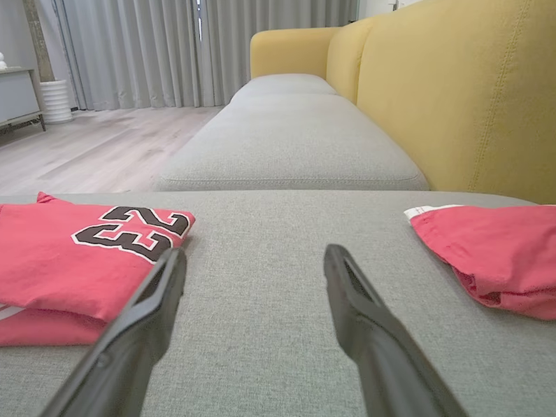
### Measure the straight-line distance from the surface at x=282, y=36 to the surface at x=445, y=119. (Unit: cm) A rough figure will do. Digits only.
231

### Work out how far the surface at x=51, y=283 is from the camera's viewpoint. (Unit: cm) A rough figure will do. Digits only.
22

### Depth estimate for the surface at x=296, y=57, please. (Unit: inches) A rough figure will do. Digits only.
105

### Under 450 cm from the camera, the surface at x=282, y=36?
yes

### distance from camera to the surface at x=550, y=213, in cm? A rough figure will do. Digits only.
33

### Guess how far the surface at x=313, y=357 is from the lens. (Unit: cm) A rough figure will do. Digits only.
21

